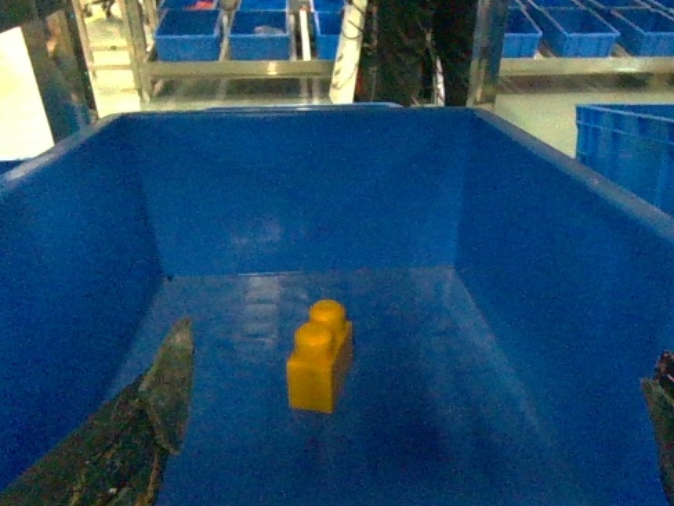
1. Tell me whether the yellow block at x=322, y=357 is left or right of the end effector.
left
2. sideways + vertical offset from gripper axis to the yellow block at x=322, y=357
Left 3.9 centimeters / down 17.9 centimeters.
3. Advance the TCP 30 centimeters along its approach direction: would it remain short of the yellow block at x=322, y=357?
Nope.
